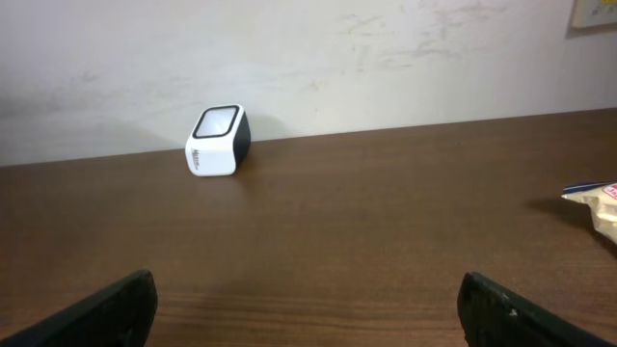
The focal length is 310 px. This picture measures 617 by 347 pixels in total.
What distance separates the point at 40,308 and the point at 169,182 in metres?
0.26

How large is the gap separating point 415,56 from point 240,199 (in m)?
0.38

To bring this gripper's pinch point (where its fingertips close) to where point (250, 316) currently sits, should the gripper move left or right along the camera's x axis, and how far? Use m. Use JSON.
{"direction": "left", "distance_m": 0.051}

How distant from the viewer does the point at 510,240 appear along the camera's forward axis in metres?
0.32

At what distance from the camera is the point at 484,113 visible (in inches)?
22.61

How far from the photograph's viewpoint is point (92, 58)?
60.8 centimetres

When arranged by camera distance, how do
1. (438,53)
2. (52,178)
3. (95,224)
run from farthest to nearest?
(52,178)
(438,53)
(95,224)

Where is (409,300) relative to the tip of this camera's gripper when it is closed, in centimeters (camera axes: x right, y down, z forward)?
(9.2, 7.9, 18.3)

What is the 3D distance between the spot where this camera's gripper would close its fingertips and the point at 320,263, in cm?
24.5

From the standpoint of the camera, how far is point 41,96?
664 mm

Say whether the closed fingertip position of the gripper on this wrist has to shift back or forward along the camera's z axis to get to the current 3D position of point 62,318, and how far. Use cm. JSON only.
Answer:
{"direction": "back", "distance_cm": 3.1}

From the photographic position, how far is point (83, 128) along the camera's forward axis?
0.69 meters

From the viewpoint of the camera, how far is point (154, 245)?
15.84 inches

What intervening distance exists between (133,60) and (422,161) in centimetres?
56.4

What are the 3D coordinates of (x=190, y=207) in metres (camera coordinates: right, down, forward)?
(-0.173, 0.053, 0.469)

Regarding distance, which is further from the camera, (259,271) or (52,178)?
(52,178)

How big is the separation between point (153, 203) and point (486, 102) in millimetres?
601

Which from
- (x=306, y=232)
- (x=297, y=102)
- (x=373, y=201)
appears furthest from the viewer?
(x=297, y=102)

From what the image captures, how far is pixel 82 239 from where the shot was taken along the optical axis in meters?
0.44

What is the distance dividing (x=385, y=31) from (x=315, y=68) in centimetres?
13.3

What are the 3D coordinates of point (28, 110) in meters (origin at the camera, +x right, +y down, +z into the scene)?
(-0.613, -0.137, 0.685)

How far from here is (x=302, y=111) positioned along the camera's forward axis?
2.011 feet

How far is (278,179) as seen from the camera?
0.50 metres

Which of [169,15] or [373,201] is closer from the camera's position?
[373,201]

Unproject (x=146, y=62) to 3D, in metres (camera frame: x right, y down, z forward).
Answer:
(-0.308, -0.213, 0.599)

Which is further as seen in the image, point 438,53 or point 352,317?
point 438,53

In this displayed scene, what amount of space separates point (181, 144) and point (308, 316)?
0.52 m
